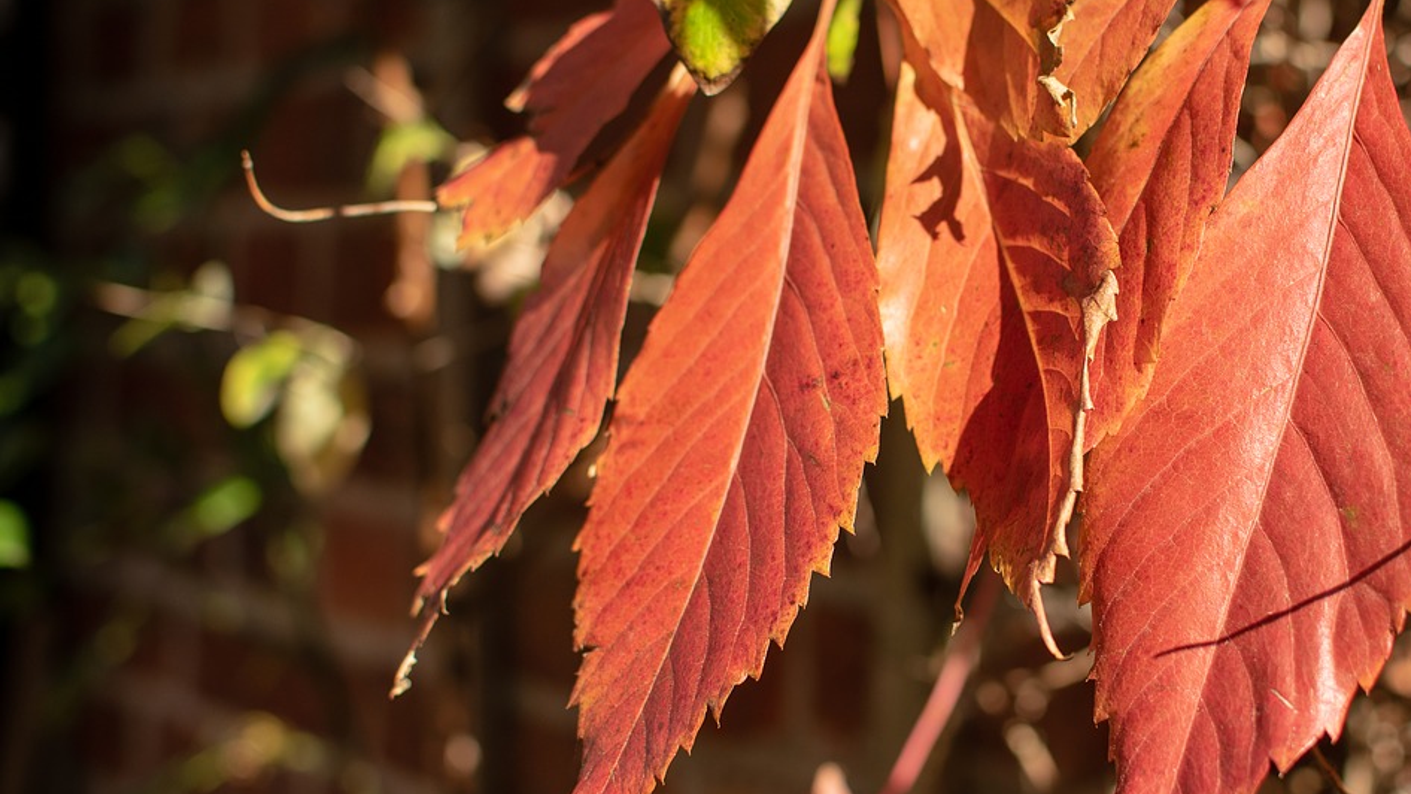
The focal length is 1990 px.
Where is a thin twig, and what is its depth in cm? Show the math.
Location: (331, 211)
Opposite edges: (245, 185), (434, 211)
Size in the image = √((434 - 245)² + (211 - 185)²) = 191 px
Physical size ≈ 2.7 cm
Depth = focal length × physical size / size in the image = 1990 × 2.7 / 191 = 28.1 cm
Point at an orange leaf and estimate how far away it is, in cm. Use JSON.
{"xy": [1274, 475], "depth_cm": 21.1}
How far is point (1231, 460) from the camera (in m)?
0.211
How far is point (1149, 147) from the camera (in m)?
0.218
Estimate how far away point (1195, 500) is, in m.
0.211
